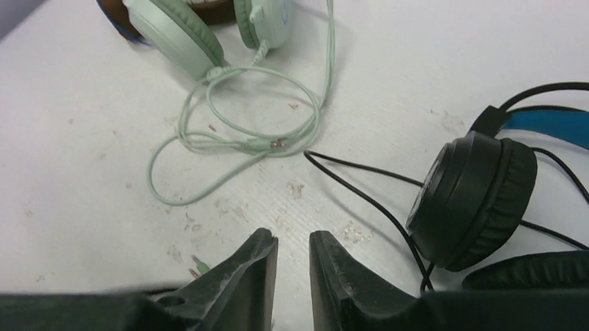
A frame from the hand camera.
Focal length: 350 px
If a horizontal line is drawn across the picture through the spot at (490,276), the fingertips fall above it.
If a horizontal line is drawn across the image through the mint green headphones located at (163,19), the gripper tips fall below it.
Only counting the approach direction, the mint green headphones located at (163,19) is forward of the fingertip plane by 25.7 centimeters.
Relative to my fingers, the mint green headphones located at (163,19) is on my left.
